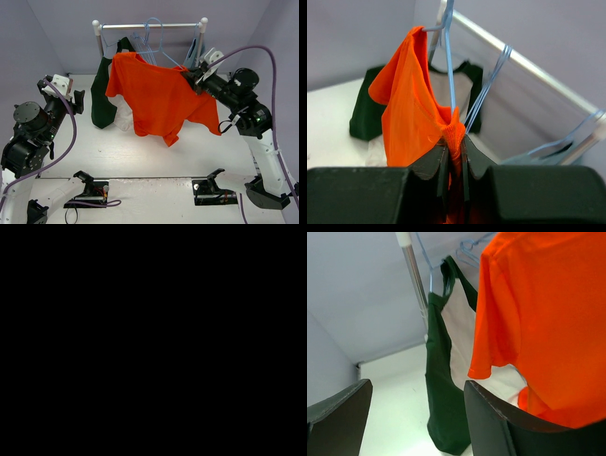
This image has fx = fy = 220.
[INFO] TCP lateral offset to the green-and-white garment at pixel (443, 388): Right by 4.2 centimetres.
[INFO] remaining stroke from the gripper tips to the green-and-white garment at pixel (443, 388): 14.2 centimetres.
